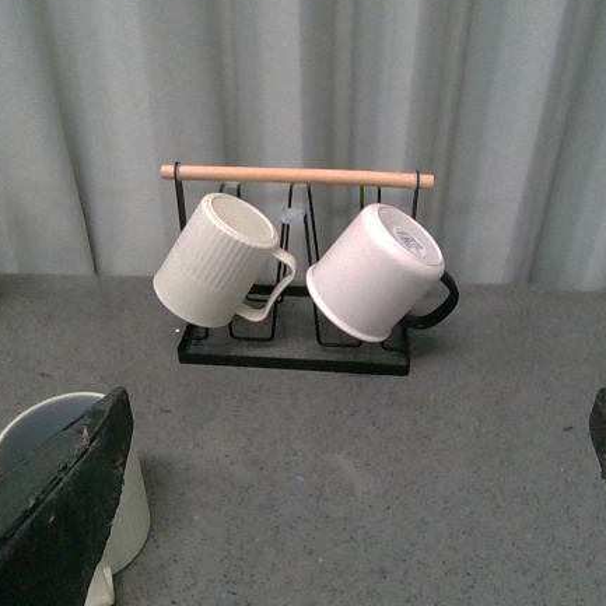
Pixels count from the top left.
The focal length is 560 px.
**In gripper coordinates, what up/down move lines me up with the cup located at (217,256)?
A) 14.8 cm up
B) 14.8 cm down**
B

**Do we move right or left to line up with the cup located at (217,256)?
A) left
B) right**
A

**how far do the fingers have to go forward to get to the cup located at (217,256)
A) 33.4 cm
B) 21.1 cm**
A

